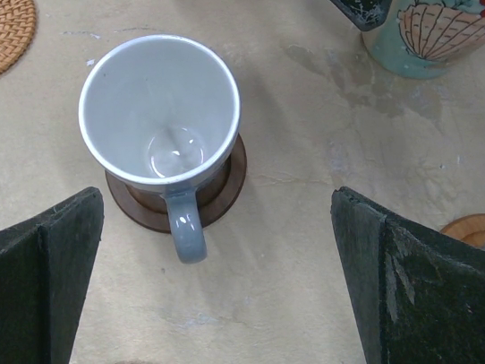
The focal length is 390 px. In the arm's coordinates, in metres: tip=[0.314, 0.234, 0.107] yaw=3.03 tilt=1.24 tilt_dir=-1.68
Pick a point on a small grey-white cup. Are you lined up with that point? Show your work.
Small grey-white cup: pixel (159, 107)
Where the gripper would land if lowered vertically: (219, 233)
Offset right in the picture ≈ -0.034 m
Offset up in the picture ≈ 0.064 m
Picture right, in the arm's axes = (cos(yaw), sin(yaw)) = (cos(3.03), sin(3.03)) = (-0.994, 0.111)
Picture up, in the arm's axes = (-sin(yaw), cos(yaw)) = (-0.111, -0.994)
Move = offset right · picture right + offset up · picture up = -0.034 · (-0.994, 0.111) + 0.064 · (-0.111, -0.994) = (0.027, -0.067) m
New position = tip + move = (0.314, 0.234) + (0.027, -0.067) = (0.341, 0.167) m
Distance to move = √(0.027² + (-0.067)²) = 0.072 m
Lined up (within 0.02 m)? 0.072 ≥ 0.02, so no
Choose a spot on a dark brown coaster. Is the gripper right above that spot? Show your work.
Dark brown coaster: pixel (228, 195)
Where the gripper would land if lowered vertically: (219, 233)
Offset right in the picture ≈ 0.006 m
Offset up in the picture ≈ 0.023 m
Picture right, in the arm's axes = (cos(yaw), sin(yaw)) = (cos(3.03), sin(3.03)) = (-0.994, 0.111)
Picture up, in the arm's axes = (-sin(yaw), cos(yaw)) = (-0.111, -0.994)
Move = offset right · picture right + offset up · picture up = 0.006 · (-0.994, 0.111) + 0.023 · (-0.111, -0.994) = (-0.009, -0.022) m
New position = tip + move = (0.314, 0.234) + (-0.009, -0.022) = (0.305, 0.212) m
Distance to move = √((-0.009)² + (-0.022)²) = 0.024 m
Lined up (within 0.02 m)? 0.024 ≥ 0.02, so no
